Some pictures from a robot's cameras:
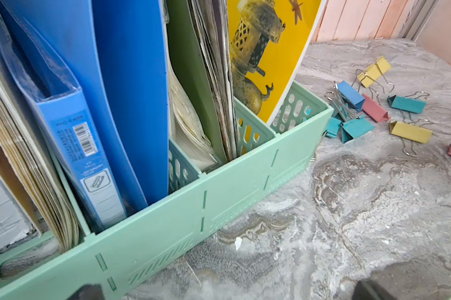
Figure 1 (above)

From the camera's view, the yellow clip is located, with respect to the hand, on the right.
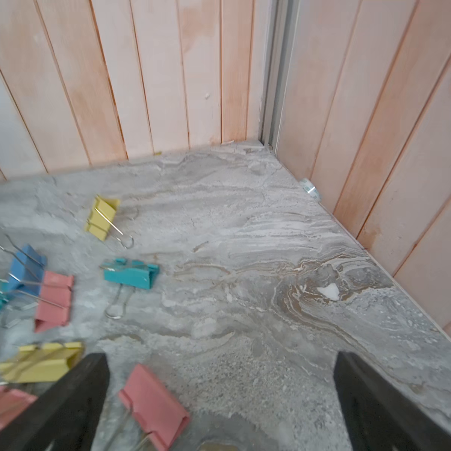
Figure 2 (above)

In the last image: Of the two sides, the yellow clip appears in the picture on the left.
